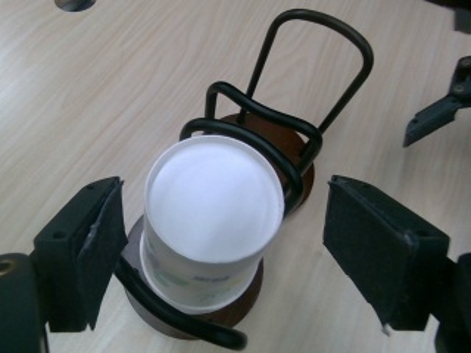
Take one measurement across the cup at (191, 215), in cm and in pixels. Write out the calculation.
Physical span ≈ 5.1 cm
Edge pixels: (147, 193), (262, 252)
Apparent span = √((262 − 147)² + (252 − 193)²) = 129 px
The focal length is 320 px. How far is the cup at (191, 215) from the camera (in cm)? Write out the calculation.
Depth = focal length × physical span / apparent span = 320 × 5.1 / 129 = 12.7 cm
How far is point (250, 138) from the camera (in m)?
0.15
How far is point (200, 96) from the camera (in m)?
0.32
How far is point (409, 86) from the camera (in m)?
0.35
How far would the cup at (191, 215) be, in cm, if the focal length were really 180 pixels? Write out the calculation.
Depth = focal length × physical span / apparent span = 180 × 5.1 / 129 = 7.1 cm
